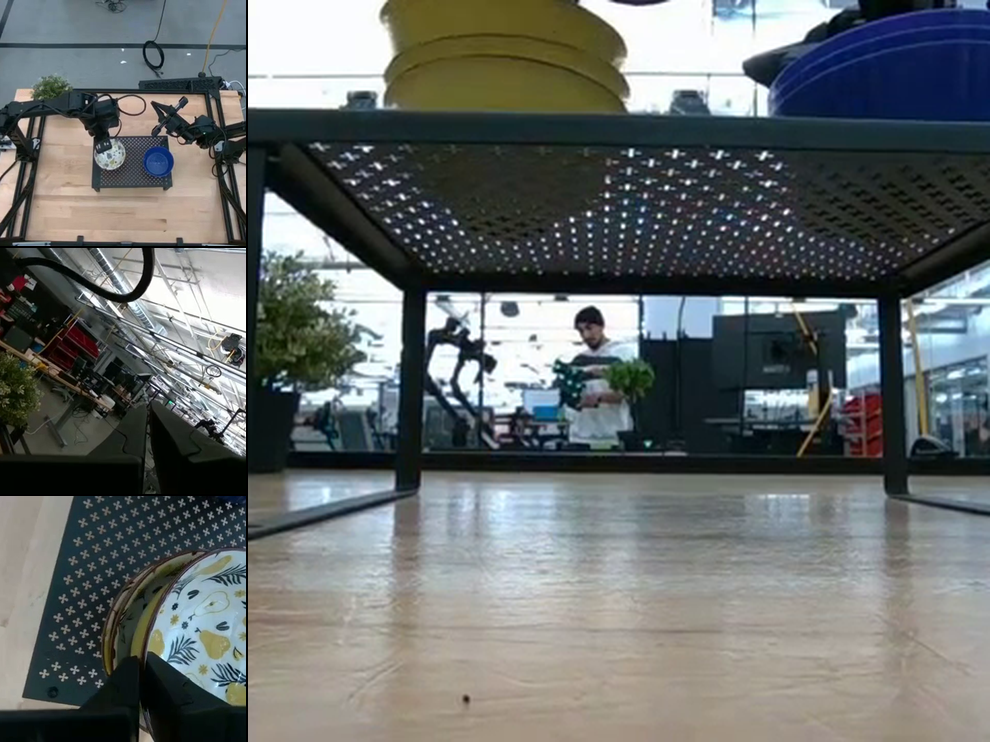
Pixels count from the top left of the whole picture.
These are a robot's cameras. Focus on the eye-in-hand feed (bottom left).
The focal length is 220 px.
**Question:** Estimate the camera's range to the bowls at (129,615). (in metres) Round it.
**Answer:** 0.12 metres

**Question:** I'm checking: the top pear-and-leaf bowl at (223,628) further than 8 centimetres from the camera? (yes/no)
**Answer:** yes

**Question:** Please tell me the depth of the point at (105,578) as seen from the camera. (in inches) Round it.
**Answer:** 8 inches

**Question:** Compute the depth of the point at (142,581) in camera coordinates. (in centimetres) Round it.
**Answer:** 12 centimetres

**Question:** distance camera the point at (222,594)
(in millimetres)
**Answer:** 142 millimetres

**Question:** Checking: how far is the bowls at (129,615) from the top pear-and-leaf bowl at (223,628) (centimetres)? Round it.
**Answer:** 7 centimetres

